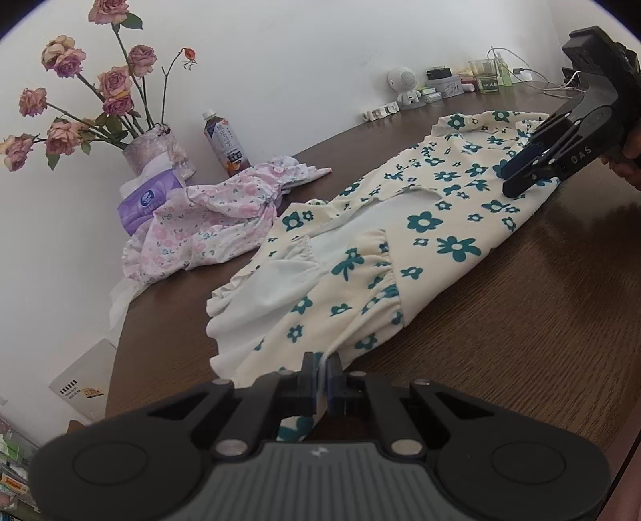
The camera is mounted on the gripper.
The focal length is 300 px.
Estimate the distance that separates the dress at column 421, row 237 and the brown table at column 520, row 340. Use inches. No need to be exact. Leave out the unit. 4
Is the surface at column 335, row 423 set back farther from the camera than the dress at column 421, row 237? No.
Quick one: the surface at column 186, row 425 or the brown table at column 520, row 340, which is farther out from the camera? brown table at column 520, row 340
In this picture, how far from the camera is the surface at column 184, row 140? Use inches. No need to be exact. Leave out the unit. 24
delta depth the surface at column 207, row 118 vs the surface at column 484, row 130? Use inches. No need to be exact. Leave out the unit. 7
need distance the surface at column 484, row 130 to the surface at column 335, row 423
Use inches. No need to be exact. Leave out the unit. 20
